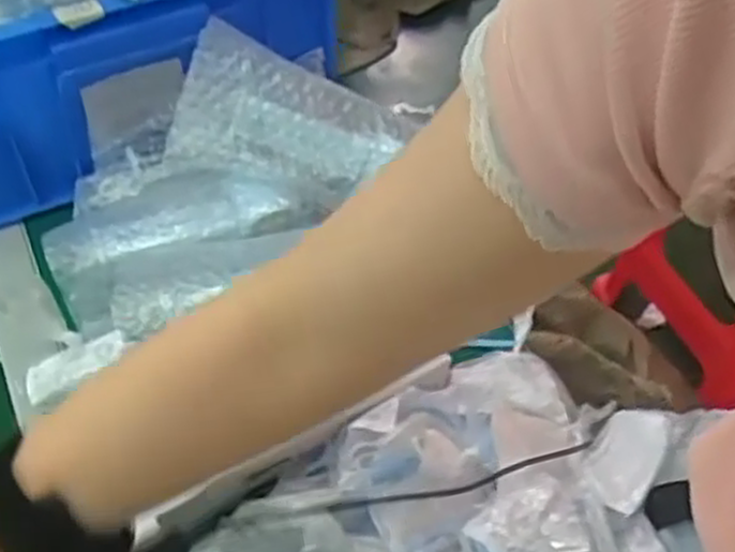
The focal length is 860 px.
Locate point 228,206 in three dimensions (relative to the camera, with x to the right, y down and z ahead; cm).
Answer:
(-9.9, -4.9, 61.2)

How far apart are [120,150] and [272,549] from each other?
337 mm

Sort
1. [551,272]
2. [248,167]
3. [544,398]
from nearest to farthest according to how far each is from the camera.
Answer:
[551,272]
[544,398]
[248,167]

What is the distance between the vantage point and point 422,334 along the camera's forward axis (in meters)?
0.311

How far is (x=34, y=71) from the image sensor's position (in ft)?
1.899

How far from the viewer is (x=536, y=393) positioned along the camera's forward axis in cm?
54.6

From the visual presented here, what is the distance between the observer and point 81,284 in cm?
59.2

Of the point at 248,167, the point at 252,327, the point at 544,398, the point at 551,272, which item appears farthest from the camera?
the point at 248,167

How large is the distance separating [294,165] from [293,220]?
3.9 cm

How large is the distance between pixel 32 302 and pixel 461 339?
34.9 centimetres

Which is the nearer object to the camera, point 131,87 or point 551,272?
point 551,272

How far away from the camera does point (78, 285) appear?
591 mm

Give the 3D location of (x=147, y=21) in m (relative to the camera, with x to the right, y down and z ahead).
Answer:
(-0.152, -0.173, 0.599)

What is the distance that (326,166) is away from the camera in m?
0.618

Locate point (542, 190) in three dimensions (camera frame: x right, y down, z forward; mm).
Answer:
(47, -23, 236)

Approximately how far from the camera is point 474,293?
29.1cm

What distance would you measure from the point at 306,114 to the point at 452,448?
10.65 inches

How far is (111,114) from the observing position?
64.1 centimetres

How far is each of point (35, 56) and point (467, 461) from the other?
0.383 m

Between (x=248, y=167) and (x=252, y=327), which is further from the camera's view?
(x=248, y=167)

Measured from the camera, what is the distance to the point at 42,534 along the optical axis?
33.8 centimetres

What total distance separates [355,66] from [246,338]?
1778mm

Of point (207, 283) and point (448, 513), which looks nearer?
point (448, 513)
